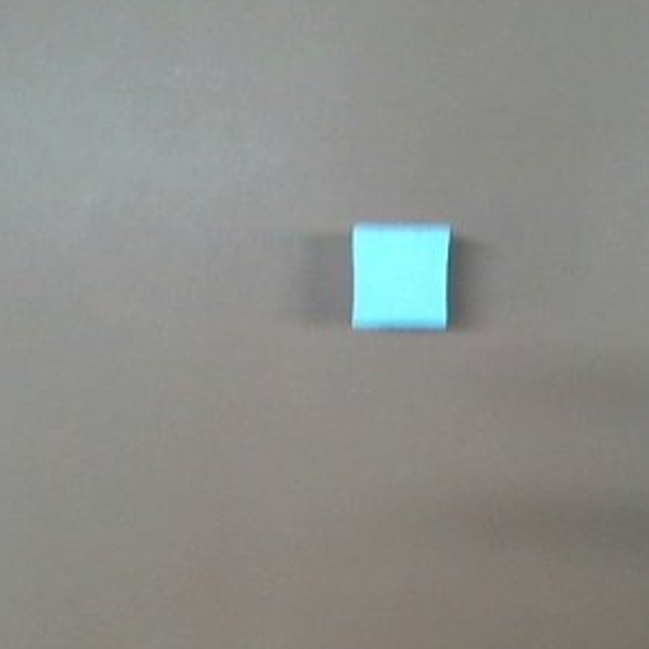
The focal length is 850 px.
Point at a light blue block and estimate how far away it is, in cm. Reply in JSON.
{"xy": [400, 256], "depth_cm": 52.4}
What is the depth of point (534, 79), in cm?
55.2
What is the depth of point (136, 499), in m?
0.624
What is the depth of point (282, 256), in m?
0.582
